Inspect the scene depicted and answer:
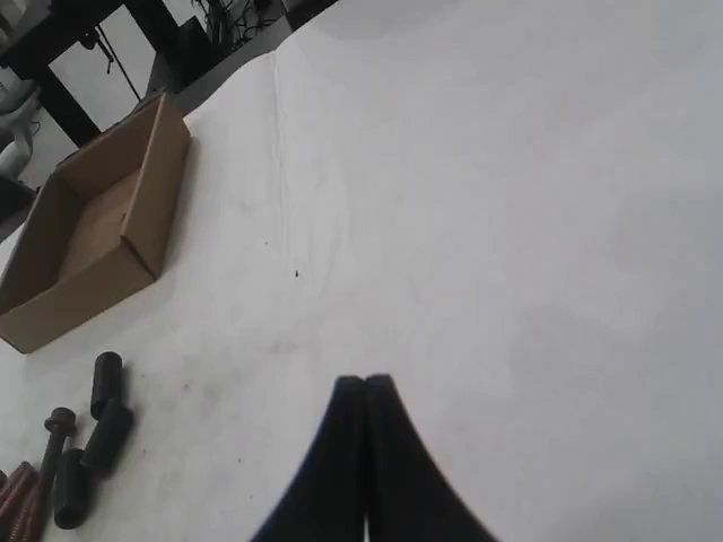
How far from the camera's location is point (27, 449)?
0.35m

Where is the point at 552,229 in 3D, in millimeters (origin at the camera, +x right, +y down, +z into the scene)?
(88, -7, 280)

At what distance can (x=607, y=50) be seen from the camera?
1.167 ft

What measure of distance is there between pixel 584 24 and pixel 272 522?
0.39 metres

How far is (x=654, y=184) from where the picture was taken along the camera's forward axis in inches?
10.85

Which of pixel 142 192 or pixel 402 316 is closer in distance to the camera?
pixel 402 316

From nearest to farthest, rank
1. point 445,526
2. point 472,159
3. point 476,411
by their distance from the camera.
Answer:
point 445,526 < point 476,411 < point 472,159

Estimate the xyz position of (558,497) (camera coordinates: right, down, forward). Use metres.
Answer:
(0.065, 0.091, 0.202)

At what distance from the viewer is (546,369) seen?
9.22 inches

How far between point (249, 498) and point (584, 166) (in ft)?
0.77

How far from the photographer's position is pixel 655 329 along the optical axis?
0.23 m

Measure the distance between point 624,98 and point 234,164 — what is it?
0.922ft

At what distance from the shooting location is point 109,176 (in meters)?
0.59

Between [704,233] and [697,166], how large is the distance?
0.140 feet

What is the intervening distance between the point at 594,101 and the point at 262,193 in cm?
22.6

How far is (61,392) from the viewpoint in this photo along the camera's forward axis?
0.37m

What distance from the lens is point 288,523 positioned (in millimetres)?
74

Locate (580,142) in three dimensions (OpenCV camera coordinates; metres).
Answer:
(0.113, -0.057, 0.312)

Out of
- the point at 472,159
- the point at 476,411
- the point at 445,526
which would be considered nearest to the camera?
the point at 445,526

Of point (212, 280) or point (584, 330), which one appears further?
point (212, 280)

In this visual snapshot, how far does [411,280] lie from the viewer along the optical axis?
0.29 metres

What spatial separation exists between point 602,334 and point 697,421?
0.05 meters

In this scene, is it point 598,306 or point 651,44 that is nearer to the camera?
point 598,306
